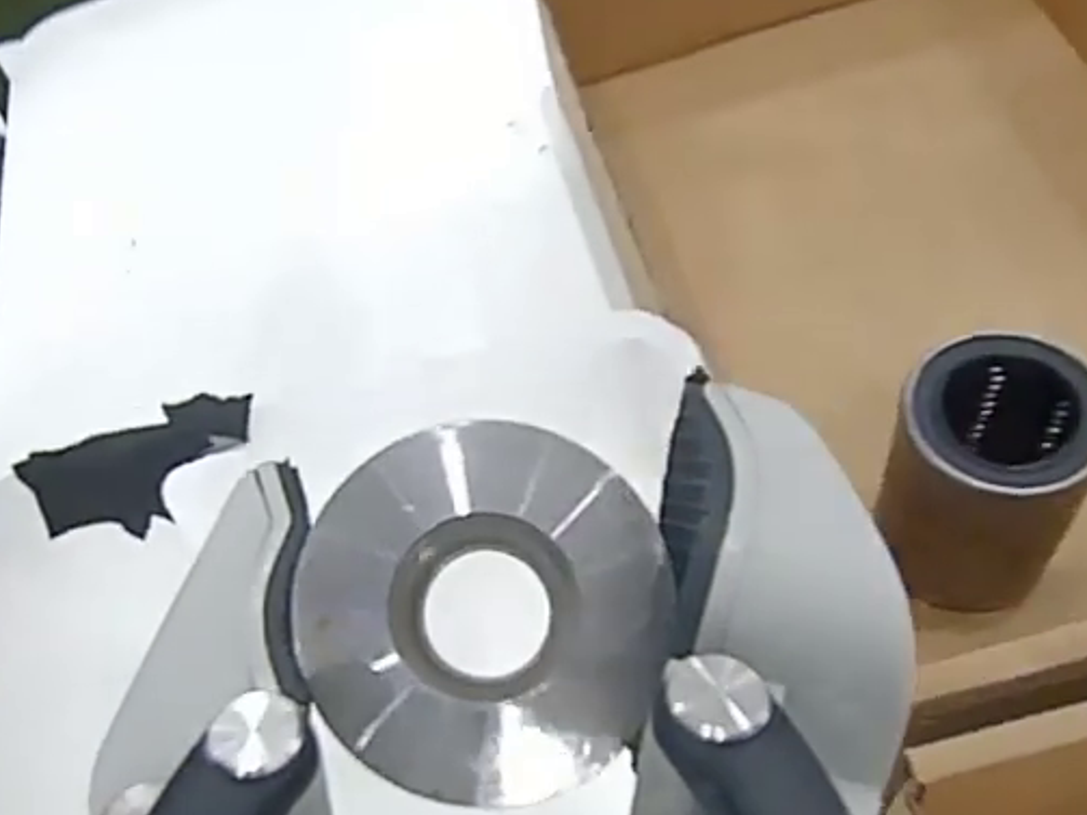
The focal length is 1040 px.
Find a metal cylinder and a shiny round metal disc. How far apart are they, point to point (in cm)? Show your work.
Metal cylinder: at (1003, 429), depth ~ 27.1 cm
Shiny round metal disc: at (446, 675), depth ~ 10.8 cm
Difference in the image plane ~ 14.2 cm
Depth difference = 27.1 - 10.8 = 16.3 cm
Straight-line distance = sqrt(difference in the image plane**2 + depth difference**2) = sqrt(14.2**2 + 16.3**2) = 21.6 cm
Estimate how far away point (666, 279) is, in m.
0.383
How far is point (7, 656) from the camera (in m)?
0.263
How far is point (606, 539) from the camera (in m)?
0.112
